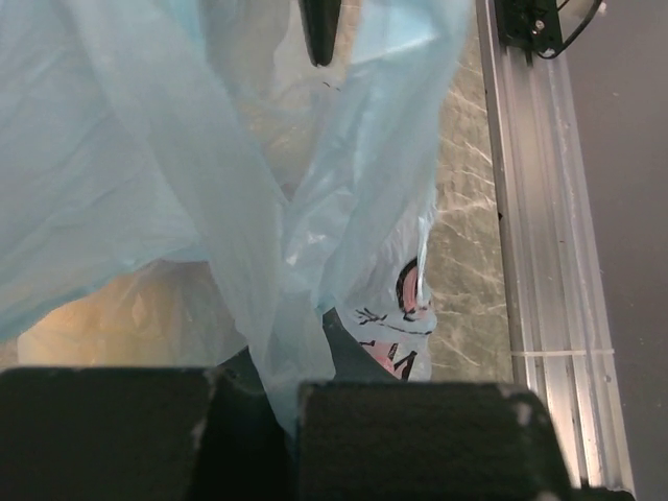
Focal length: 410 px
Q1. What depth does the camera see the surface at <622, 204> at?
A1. Around 15.6 in.

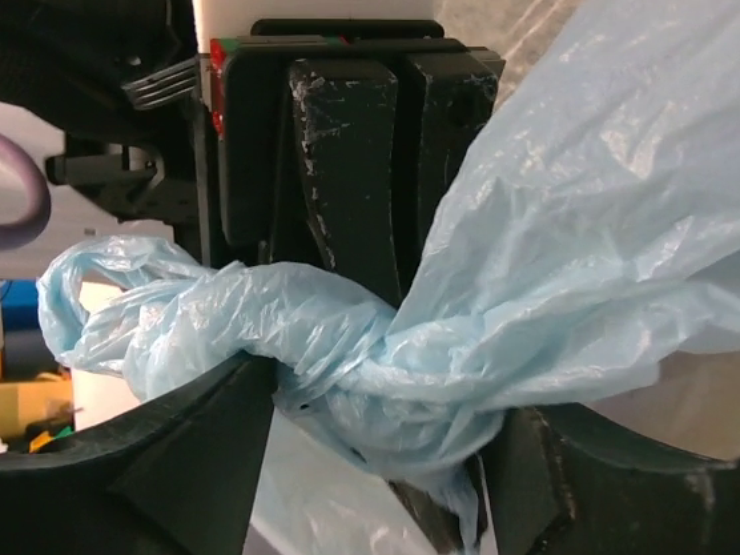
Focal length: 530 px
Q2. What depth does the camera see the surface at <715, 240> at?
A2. Around 3.4 in.

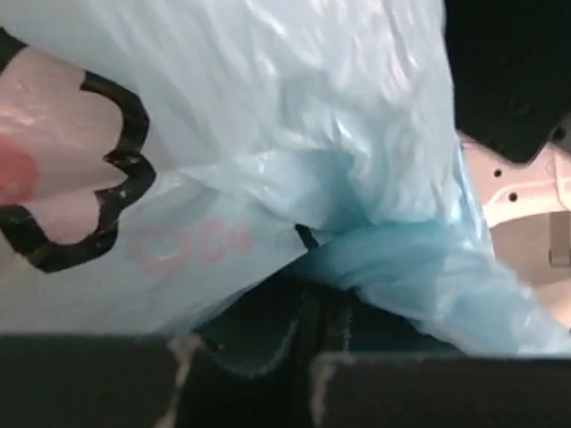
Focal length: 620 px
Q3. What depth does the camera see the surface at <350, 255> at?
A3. Around 4.0 in.

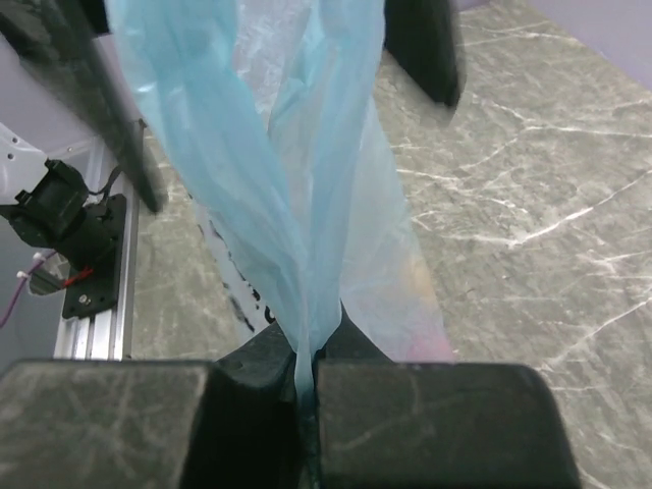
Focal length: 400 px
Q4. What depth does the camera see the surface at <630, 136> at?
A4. Around 18.6 in.

